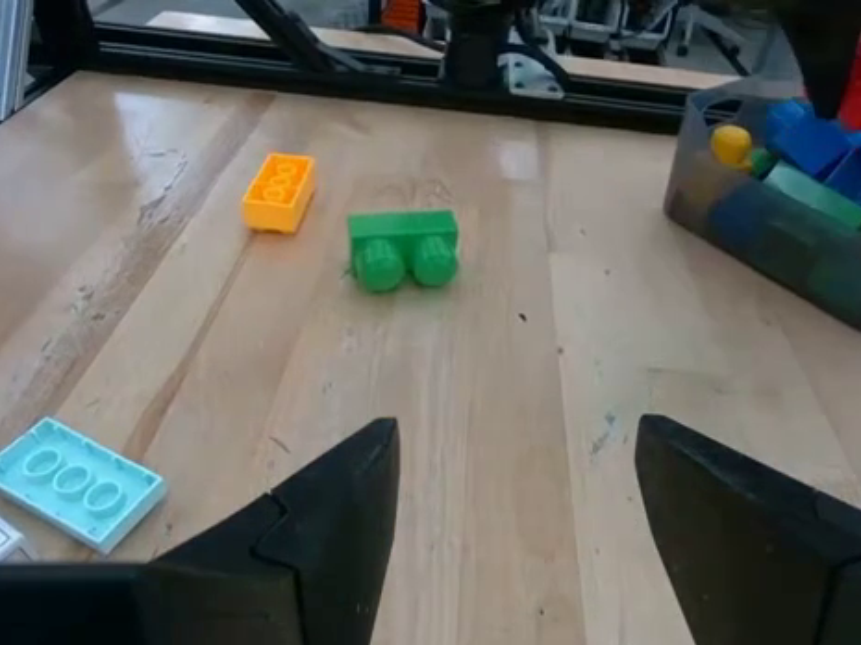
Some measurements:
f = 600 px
[request] Tell me the name of whichever is farther from the gripper's fingertips, the green block seen at (x=404, y=241) or the orange block seen at (x=280, y=191).
[reply] The orange block.
[request] Which direction, right or left, gets the light-blue block seen at (x=58, y=473) over to the orange block seen at (x=280, y=191)?
[reply] Right.
[request] Thinking about the light-blue block seen at (x=58, y=473), would the orange block seen at (x=280, y=191) need to go farther away from the camera or closer to the camera to end up in the same spot?
[reply] Closer.
[request] The gripper should line up with the light-blue block seen at (x=58, y=473). Does that mean moving down or up in the image?
[reply] Down.
